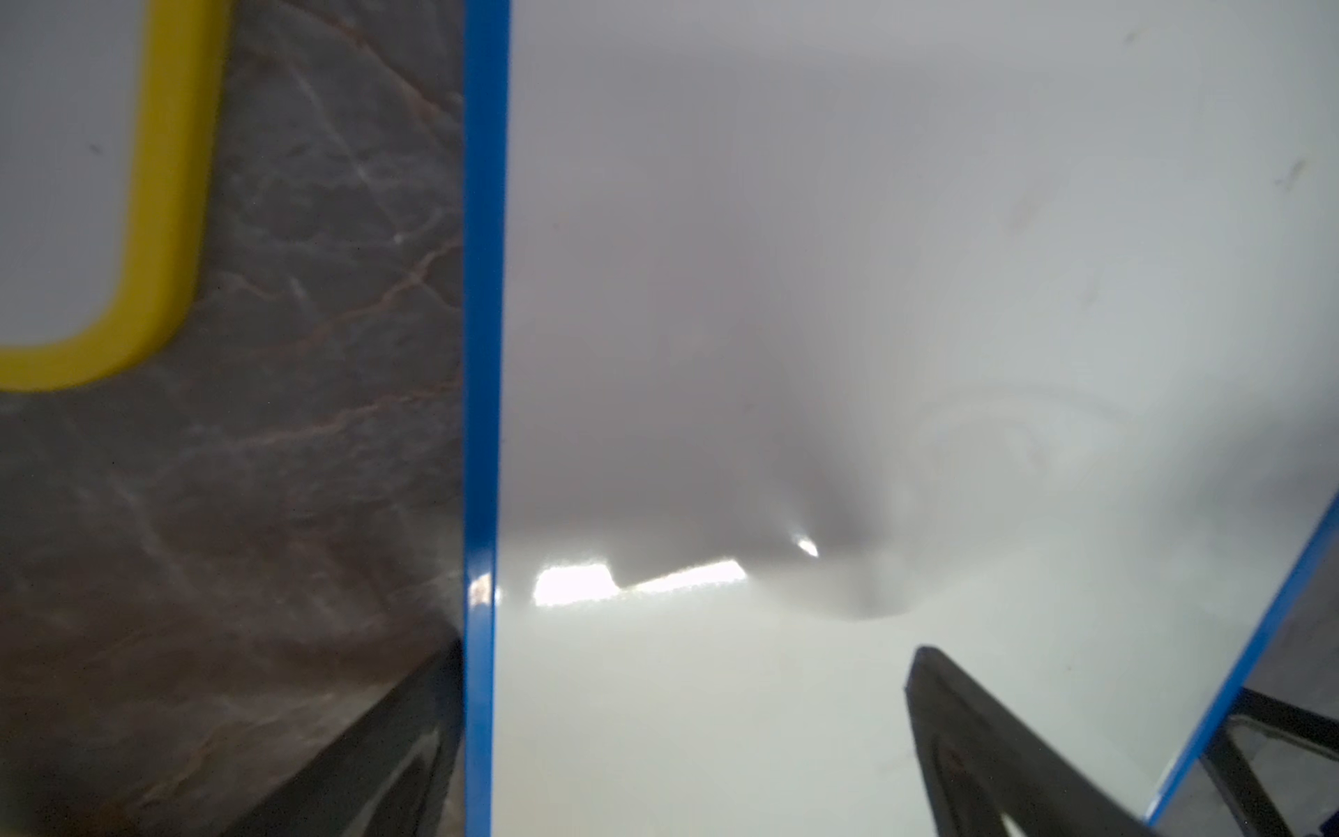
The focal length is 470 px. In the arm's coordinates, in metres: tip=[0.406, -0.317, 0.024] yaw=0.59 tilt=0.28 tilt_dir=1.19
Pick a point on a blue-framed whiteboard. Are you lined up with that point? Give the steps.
Blue-framed whiteboard: pixel (796, 291)
Spot straight below the gripper: (668, 659)
Gap right in the picture ≈ 0.021 m
Gap up in the picture ≈ 0.071 m
Picture right, in the arm's axes = (cos(yaw), sin(yaw)) = (cos(0.59), sin(0.59)) = (0.831, 0.556)
Picture up, in the arm's axes = (-sin(yaw), cos(yaw)) = (-0.556, 0.831)
Move = gap right * picture right + gap up * picture up = 0.021 * (0.831, 0.556) + 0.071 * (-0.556, 0.831) = (-0.022, 0.071) m
New position = tip + move = (0.406, -0.317) + (-0.022, 0.071) = (0.384, -0.246) m
Length of the move = sqrt((-0.022)^2 + 0.071^2) = 0.074 m
Lined up (within 0.02 m)? 0.074 >= 0.02, so no
